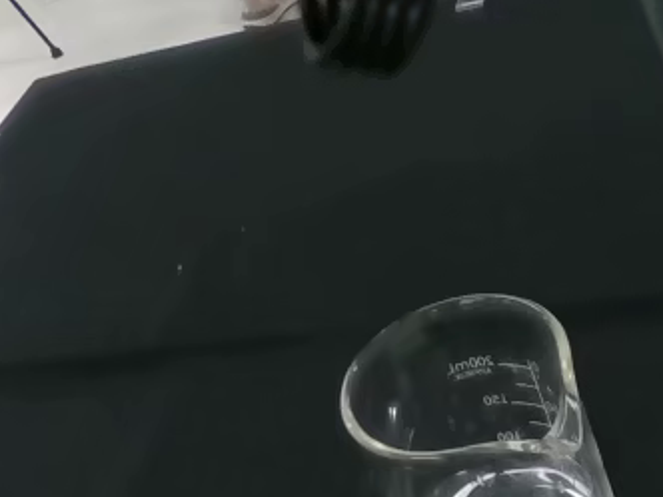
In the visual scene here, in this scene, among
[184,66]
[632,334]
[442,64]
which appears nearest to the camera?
[632,334]

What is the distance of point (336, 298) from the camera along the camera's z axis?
1.840 ft

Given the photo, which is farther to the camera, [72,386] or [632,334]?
[72,386]

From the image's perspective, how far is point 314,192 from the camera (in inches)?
25.31

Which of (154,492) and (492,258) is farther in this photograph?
(492,258)

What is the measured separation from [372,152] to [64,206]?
19.7 cm

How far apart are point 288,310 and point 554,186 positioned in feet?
0.450

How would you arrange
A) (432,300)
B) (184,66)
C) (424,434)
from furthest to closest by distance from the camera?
(184,66), (432,300), (424,434)

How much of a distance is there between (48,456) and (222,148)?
242mm

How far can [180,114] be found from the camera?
77.5 cm

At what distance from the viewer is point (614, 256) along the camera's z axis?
1.696 ft

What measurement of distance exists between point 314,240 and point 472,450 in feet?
0.971

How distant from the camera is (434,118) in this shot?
0.661 meters

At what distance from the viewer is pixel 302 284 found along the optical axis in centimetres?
57.9

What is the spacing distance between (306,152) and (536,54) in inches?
5.44

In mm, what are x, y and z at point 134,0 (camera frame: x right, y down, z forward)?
(-501, -632, 3102)

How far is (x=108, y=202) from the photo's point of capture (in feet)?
2.338

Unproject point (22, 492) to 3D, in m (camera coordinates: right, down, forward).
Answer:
(-0.133, 0.105, 0.526)

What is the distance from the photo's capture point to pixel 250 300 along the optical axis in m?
0.583

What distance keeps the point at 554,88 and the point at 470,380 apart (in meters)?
0.295

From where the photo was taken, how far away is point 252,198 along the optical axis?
660mm

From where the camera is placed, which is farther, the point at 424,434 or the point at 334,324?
the point at 334,324

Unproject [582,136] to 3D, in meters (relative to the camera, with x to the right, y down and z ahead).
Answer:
(0.122, -0.055, 0.598)
